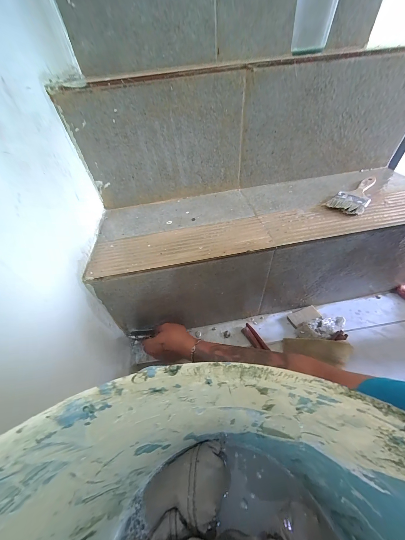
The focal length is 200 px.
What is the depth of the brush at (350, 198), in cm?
42.6
